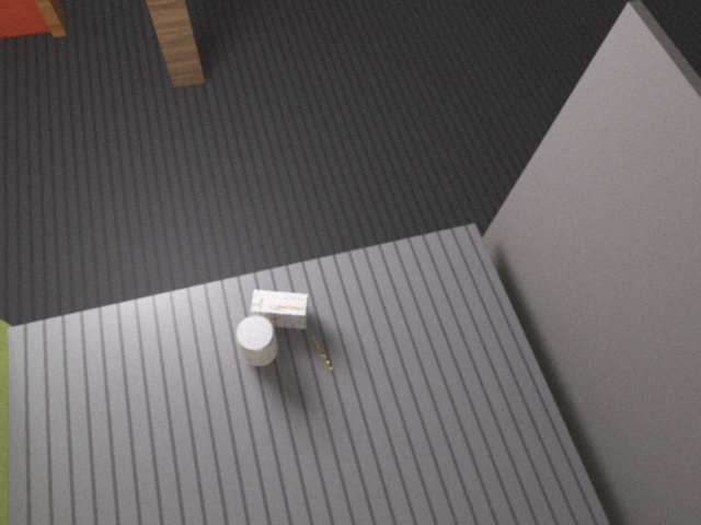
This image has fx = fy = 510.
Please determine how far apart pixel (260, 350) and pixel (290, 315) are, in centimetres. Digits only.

10.2

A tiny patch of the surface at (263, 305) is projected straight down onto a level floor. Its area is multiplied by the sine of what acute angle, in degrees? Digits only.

89

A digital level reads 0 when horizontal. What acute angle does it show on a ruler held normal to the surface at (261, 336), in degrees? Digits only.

90

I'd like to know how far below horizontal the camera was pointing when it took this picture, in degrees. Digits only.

63

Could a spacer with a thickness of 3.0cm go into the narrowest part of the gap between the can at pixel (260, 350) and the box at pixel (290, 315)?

No

